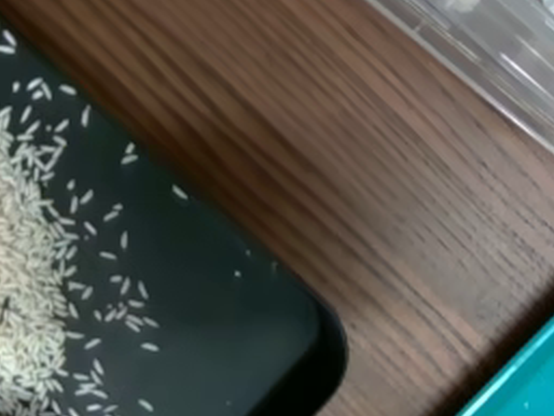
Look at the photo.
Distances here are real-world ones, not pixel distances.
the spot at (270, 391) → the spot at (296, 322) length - 1.2 inches
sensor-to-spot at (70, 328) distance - 11.3 inches
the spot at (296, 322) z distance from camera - 11.2 inches
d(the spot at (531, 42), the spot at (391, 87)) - 2.2 inches
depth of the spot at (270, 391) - 11.4 inches
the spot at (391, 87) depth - 10.9 inches
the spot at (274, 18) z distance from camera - 10.9 inches
